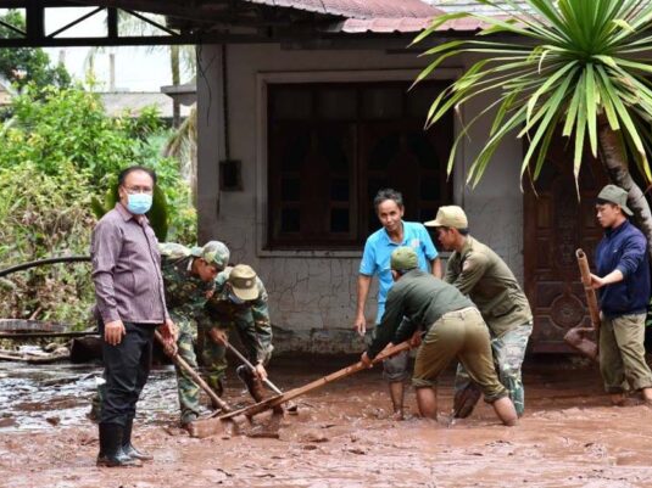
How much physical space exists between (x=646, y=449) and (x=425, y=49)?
8120mm

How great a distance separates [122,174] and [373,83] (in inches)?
411

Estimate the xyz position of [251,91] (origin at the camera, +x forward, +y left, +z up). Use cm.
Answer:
(2579, 73, 150)

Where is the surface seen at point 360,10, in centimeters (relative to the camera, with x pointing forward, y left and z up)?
(2325, -30, 208)

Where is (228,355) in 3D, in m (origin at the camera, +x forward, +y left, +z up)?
(25.01, 0.93, -1.07)

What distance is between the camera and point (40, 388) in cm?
2343

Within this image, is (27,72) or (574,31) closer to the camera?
(574,31)

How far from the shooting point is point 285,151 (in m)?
26.1

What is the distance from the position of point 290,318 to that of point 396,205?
6.81 meters

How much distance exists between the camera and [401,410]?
18.9 meters

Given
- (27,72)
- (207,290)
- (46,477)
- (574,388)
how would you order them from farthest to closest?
1. (27,72)
2. (574,388)
3. (207,290)
4. (46,477)

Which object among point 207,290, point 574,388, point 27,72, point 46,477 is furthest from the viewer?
point 27,72

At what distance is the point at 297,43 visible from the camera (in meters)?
22.9

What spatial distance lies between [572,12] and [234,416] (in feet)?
13.9

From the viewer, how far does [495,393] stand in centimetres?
1743

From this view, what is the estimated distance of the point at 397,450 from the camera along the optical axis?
16.0m

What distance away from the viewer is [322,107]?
25924mm

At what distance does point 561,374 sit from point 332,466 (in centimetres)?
919

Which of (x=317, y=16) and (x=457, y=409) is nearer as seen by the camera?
(x=457, y=409)

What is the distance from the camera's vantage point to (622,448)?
16136 mm

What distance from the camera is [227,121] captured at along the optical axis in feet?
84.7

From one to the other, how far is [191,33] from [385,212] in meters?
5.69
